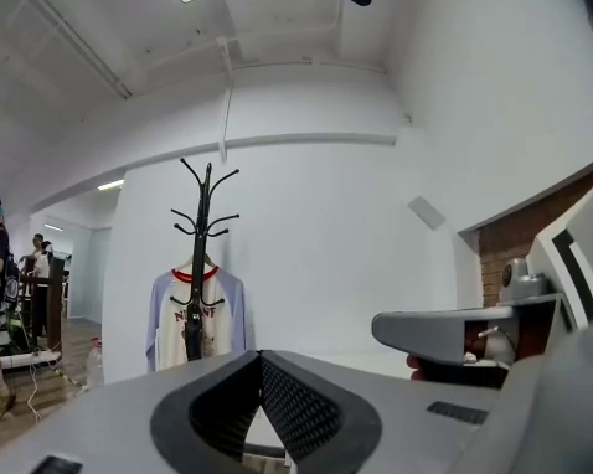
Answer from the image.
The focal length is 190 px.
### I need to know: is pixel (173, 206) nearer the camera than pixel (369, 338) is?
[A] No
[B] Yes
A

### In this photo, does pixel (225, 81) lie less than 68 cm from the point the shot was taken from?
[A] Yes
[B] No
B

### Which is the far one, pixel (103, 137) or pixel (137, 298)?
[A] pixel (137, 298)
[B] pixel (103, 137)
B

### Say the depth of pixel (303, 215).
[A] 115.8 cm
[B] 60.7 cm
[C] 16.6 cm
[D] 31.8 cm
A

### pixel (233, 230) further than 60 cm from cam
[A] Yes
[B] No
A

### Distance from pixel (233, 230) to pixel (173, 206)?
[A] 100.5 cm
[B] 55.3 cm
B

